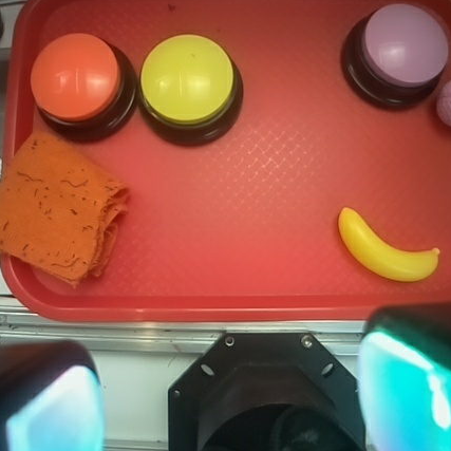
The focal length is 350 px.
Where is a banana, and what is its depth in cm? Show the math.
Position in the image: (387, 250)
Opposite edges: (339, 230), (432, 273)
Size in the image = √((432 - 339)² + (273 - 230)²) = 102 px
Physical size ≈ 9.1 cm
Depth = focal length · physical size / size in the image = 350 · 9.1 / 102 = 31.2 cm
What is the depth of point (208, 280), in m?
0.309
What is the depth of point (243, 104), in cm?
31.8
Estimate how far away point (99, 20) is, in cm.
31.7
